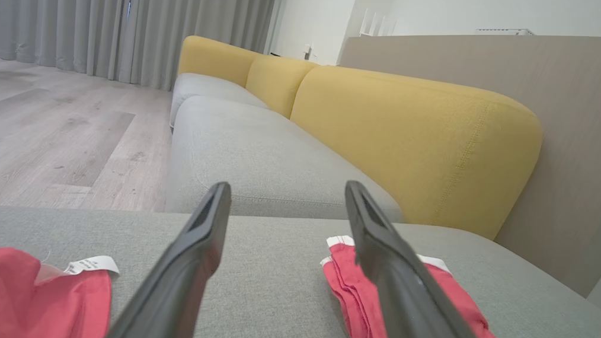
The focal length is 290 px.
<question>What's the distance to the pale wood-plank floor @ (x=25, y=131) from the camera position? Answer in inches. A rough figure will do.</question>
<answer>50 inches.</answer>
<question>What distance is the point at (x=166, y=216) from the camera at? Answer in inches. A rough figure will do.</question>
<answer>14 inches.</answer>
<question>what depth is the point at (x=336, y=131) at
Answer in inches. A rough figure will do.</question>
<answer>48 inches.</answer>
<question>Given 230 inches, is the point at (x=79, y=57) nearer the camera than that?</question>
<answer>Yes.</answer>
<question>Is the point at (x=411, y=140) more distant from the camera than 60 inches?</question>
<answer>No.</answer>
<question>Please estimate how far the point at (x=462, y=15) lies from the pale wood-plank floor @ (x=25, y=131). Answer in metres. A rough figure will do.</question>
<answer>2.14 metres.</answer>
